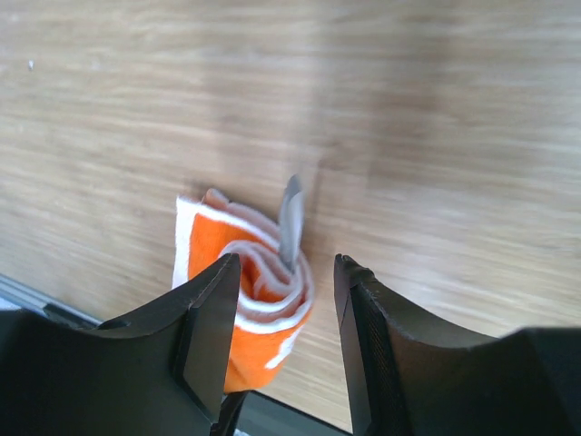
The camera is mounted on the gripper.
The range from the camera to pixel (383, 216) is 178 mm.
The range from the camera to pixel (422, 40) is 129 mm.
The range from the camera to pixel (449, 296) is 188 mm.
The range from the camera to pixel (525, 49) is 117 mm.
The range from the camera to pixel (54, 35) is 207 mm.
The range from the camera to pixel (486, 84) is 127 mm.
